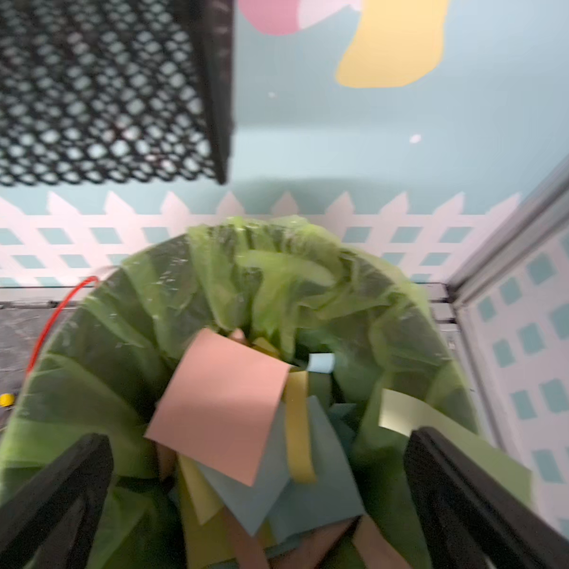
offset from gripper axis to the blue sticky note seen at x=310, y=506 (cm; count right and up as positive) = [+4, -15]
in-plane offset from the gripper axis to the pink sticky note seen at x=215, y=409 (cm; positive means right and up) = [-3, -8]
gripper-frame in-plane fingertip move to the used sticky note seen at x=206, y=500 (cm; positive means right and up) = [-4, -13]
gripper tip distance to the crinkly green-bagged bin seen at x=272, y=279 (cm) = 12
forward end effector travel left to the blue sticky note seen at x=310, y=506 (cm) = 7
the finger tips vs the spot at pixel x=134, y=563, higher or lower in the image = higher
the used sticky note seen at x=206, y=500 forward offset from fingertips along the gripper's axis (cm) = 6
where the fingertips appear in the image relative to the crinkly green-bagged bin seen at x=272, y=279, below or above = below
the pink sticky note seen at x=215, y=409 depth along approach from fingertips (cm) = 9
